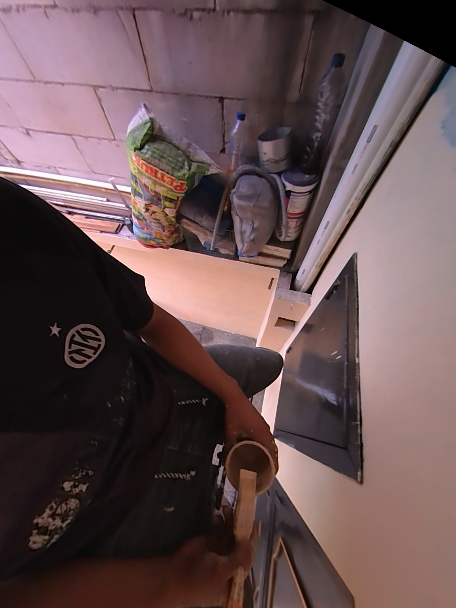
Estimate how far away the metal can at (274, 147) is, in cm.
86.7
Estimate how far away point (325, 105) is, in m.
0.69
